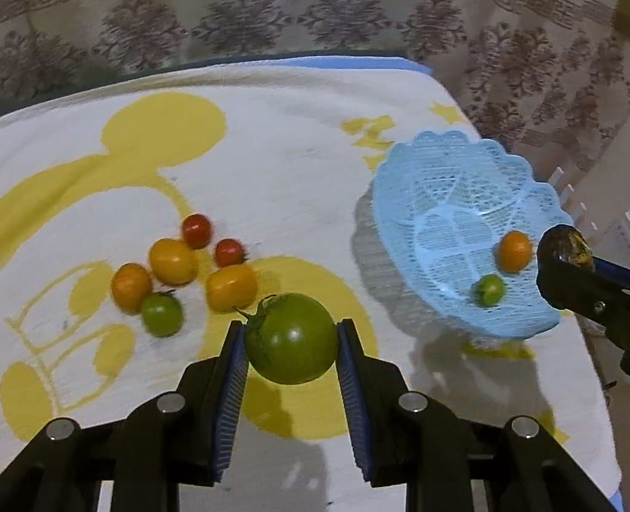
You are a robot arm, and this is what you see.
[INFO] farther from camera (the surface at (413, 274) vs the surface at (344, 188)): the surface at (344, 188)
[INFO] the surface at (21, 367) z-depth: 24.1cm
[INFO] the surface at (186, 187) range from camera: 35.1cm
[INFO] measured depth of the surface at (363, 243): 33.8cm
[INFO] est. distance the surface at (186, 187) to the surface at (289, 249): 12.3cm
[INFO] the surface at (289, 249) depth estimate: 33.1cm
